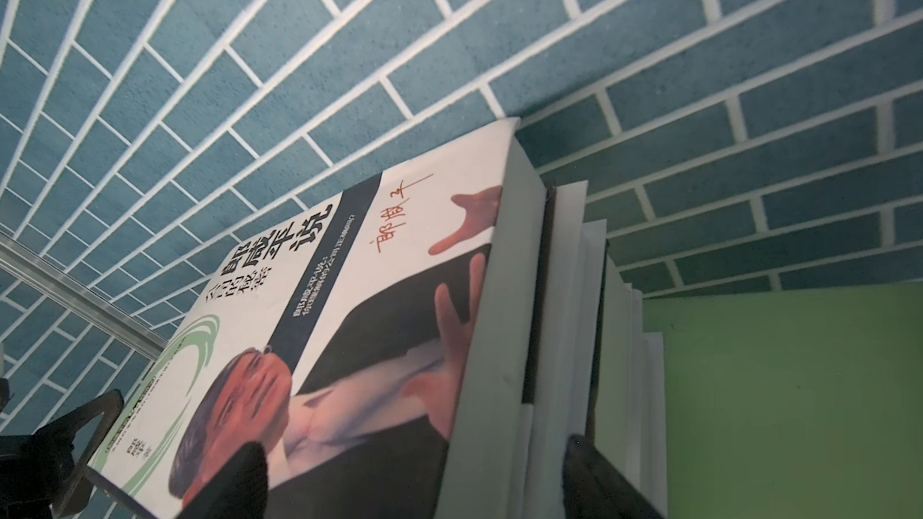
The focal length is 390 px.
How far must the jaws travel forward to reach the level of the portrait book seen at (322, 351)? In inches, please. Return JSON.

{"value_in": 2.2}

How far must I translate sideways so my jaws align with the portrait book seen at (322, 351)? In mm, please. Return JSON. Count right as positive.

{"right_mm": -31}

